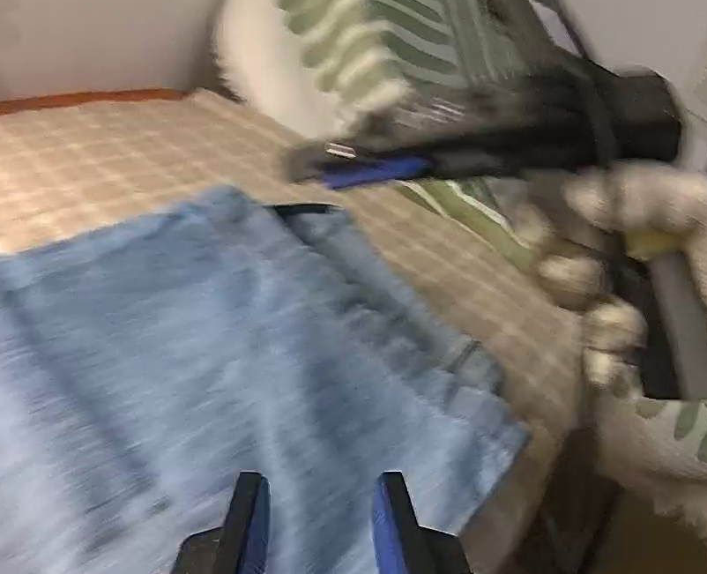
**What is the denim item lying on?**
It is lying on a beige checked cloth surface.

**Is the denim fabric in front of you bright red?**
No, it's blue.

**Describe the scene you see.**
A piece of blue denim is spread out over a beige checked surface, with white and green patterned cushioning behind it. A dark robotic gripper arm reaches in from the right, and two dark fingers with blue inner pads show at the bottom edge. The picture is somewhat blurry.

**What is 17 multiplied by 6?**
102

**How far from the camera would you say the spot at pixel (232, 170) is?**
513 millimetres

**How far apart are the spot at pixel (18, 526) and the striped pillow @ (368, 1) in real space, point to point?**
688 millimetres

